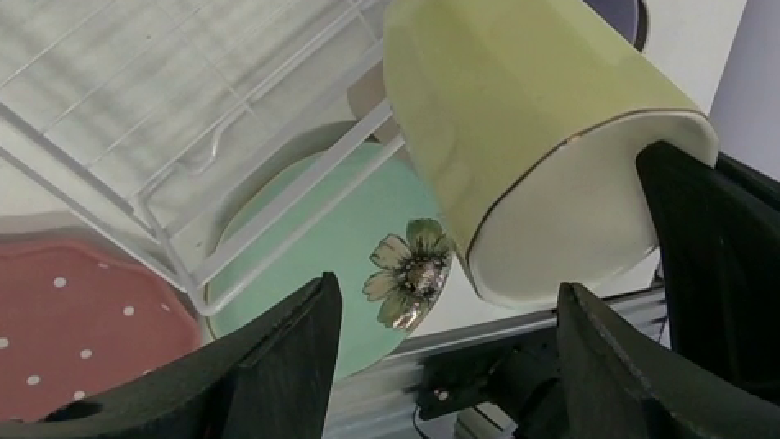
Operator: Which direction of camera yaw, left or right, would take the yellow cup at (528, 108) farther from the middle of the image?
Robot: Left
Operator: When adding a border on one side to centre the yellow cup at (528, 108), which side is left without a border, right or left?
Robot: Left
